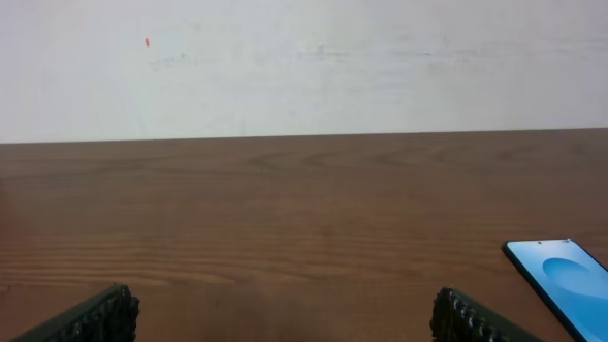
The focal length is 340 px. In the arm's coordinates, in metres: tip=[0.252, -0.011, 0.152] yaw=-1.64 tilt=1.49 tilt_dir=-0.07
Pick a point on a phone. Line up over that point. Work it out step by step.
Phone: pixel (572, 282)
Spot straight below the gripper: below the picture
Error right in the picture ≈ 0.257 m
Error up in the picture ≈ 0.148 m
Picture right, in the arm's axes = (cos(yaw), sin(yaw)) = (cos(-1.64), sin(-1.64)) = (-0.069, -0.998)
Picture up, in the arm's axes = (-sin(yaw), cos(yaw)) = (0.998, -0.069)
Move = error right · picture right + error up · picture up = 0.257 · (-0.069, -0.998) + 0.148 · (0.998, -0.069) = (0.130, -0.267) m
Target = tip + move = (0.252, -0.011) + (0.130, -0.267) = (0.382, -0.278) m
Length of the move = √(0.130² + (-0.267)²) = 0.297 m
Already lined up (within 0.02 m)? 0.297 ≥ 0.02, so no
